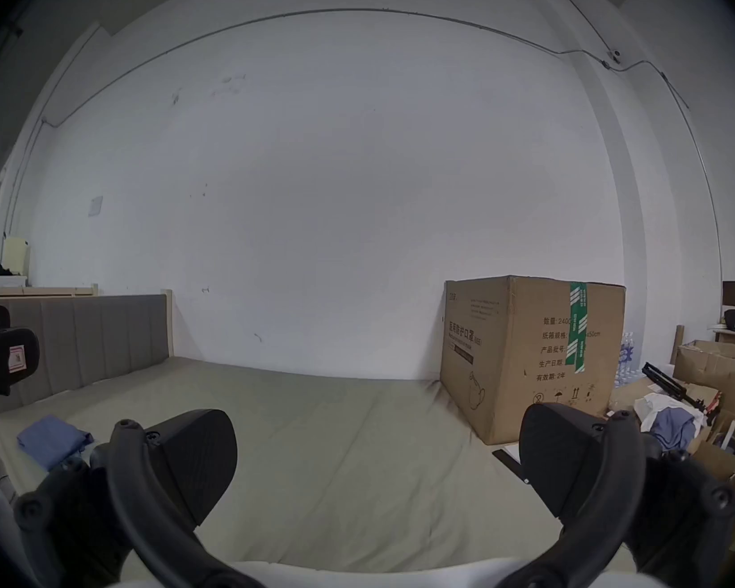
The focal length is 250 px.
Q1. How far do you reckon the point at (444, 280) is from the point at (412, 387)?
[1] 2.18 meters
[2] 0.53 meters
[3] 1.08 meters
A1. [2]

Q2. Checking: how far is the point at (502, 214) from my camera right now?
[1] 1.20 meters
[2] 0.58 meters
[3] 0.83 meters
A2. [1]

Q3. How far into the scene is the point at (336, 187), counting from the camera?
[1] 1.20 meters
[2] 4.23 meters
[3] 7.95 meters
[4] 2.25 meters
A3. [1]

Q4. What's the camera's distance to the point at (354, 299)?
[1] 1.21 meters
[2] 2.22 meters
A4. [1]

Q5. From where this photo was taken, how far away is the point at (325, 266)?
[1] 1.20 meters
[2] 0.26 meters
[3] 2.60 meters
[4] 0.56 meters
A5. [1]

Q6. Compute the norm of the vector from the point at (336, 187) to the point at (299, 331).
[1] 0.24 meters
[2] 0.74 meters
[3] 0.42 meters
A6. [2]

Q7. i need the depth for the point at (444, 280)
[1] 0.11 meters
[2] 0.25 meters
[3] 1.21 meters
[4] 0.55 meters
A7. [3]

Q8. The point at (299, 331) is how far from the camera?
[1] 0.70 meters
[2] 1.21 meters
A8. [2]

